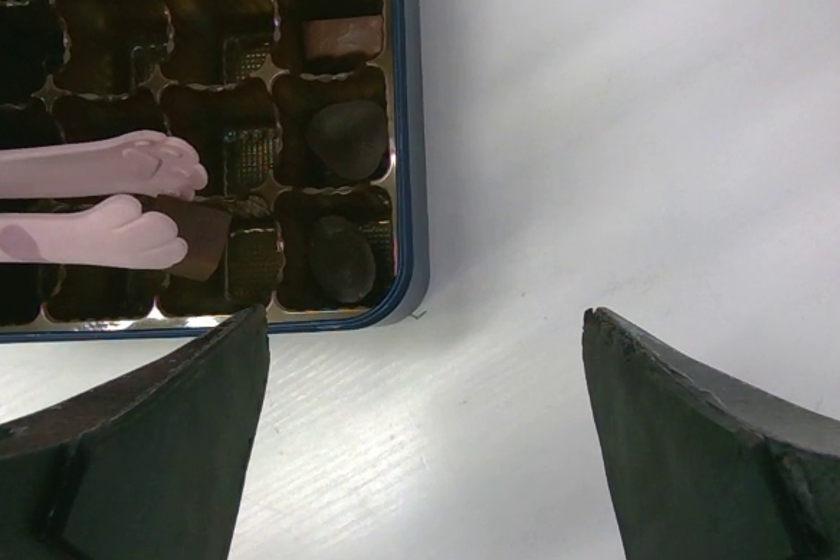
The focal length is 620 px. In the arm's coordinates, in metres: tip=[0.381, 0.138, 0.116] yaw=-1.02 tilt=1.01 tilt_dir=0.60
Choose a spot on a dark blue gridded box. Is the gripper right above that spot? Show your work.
Dark blue gridded box: at (134, 35)
Where the gripper would land: (445, 322)
Gap right in the picture ≈ -0.133 m
Gap up in the picture ≈ 0.123 m
Picture right, in the arm's axes = (cos(yaw), sin(yaw)) = (cos(-1.02), sin(-1.02)) = (0.523, -0.852)
Picture up, in the arm's axes = (-sin(yaw), cos(yaw)) = (0.852, 0.523)
Move = gap right × picture right + gap up × picture up = -0.133 × (0.523, -0.852) + 0.123 × (0.852, 0.523) = (0.035, 0.178) m
Target = tip + move = (0.381, 0.138) + (0.035, 0.178) = (0.416, 0.316) m
Length of the move = √(0.035² + 0.178²) = 0.181 m
Lined up (within 0.02 m)? 0.181 ≥ 0.02, so no
